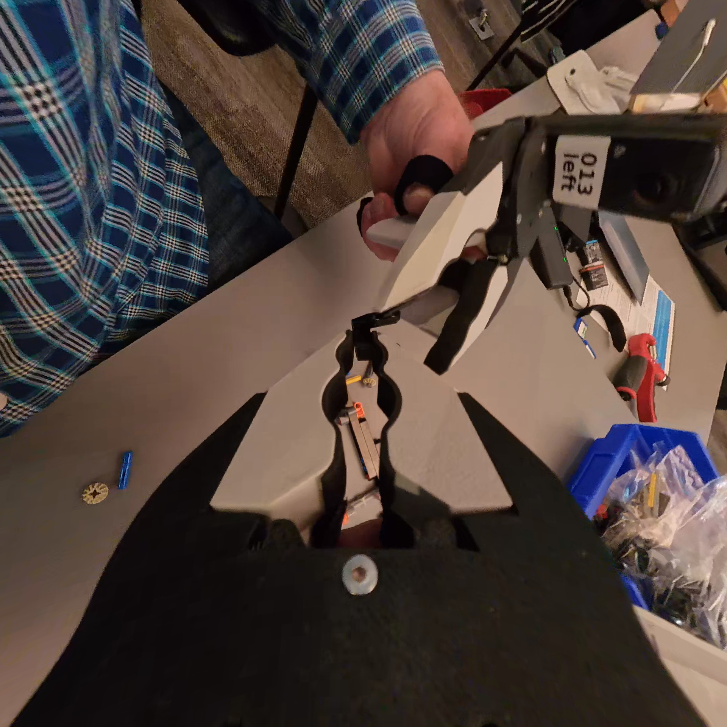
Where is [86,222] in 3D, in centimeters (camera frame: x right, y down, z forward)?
(-12.7, -6.4, 13.9)

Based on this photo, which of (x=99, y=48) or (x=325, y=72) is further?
(x=325, y=72)

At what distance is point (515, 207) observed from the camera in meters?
0.17

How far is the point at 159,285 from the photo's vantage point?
245 millimetres

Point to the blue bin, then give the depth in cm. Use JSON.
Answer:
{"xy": [613, 452], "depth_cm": 37.1}

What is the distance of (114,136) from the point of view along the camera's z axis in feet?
0.52

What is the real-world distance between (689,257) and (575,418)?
66.5cm

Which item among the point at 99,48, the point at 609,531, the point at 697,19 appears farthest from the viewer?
the point at 697,19

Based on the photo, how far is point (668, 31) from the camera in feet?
1.34

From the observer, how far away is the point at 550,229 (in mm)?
466

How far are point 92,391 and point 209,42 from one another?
4.673 ft

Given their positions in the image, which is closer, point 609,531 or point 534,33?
point 609,531

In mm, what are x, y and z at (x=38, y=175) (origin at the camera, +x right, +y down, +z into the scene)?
(-113, -65, 106)

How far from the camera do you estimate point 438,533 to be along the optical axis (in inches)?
2.29

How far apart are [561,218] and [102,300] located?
0.58 metres

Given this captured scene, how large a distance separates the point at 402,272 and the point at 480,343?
0.897 ft

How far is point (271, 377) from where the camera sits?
0.26 metres

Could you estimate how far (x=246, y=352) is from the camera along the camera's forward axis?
25.5cm
